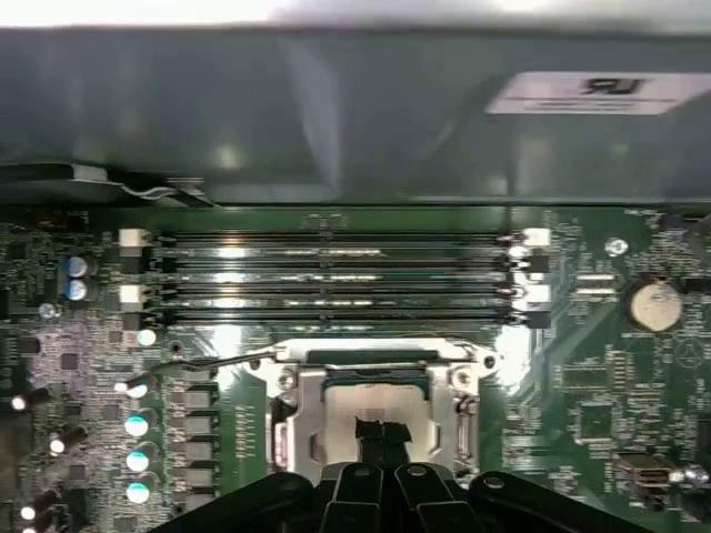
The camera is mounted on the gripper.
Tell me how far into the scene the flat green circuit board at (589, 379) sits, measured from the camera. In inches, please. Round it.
Around 7 in.

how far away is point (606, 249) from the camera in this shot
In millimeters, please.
Around 180 mm.

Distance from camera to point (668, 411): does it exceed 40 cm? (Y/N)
N.

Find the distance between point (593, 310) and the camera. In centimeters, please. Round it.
Around 18 cm.

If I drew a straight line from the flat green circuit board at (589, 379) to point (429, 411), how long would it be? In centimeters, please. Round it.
Around 7 cm.

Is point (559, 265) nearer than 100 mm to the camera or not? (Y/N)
N.

